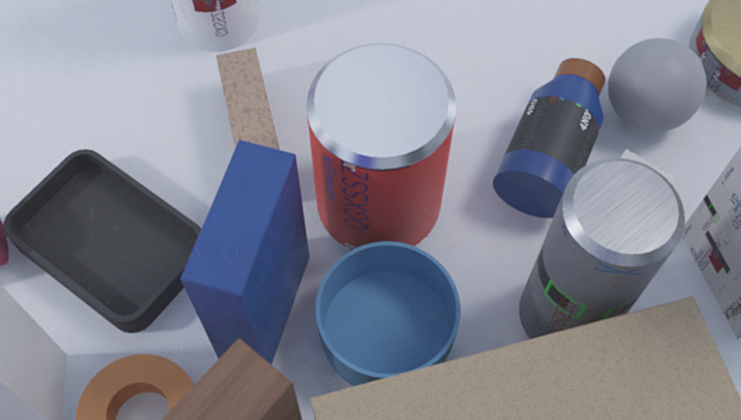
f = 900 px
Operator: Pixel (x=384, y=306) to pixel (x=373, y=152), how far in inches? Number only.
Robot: 4.5
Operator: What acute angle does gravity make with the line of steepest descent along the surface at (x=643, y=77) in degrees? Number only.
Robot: 52
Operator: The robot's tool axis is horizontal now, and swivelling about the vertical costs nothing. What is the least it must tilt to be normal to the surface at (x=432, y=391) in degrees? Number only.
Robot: 90
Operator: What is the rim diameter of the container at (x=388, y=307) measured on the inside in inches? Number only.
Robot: 2.8
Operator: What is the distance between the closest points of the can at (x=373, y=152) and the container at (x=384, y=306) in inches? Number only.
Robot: 0.2
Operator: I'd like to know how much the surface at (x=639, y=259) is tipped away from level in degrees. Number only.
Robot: 45
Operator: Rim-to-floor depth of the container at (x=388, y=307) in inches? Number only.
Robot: 1.3
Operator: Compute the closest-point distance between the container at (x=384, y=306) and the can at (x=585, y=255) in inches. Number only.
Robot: 1.4
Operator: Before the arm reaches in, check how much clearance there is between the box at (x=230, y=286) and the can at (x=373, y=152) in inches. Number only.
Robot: 0.7
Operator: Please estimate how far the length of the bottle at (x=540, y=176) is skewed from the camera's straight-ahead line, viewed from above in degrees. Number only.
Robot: 24
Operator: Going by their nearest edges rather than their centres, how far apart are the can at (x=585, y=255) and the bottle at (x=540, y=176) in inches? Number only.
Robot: 1.1
